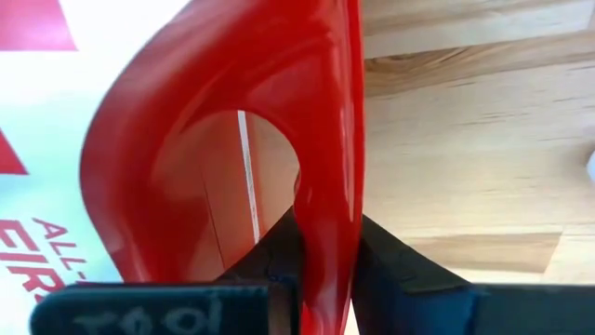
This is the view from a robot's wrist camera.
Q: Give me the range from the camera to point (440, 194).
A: 15.1 centimetres
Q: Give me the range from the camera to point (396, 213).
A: 16.1 centimetres
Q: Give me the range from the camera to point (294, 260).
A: 7.1 centimetres
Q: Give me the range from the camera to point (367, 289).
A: 8.1 centimetres
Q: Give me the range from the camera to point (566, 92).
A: 11.7 centimetres
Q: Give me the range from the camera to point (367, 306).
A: 8.2 centimetres
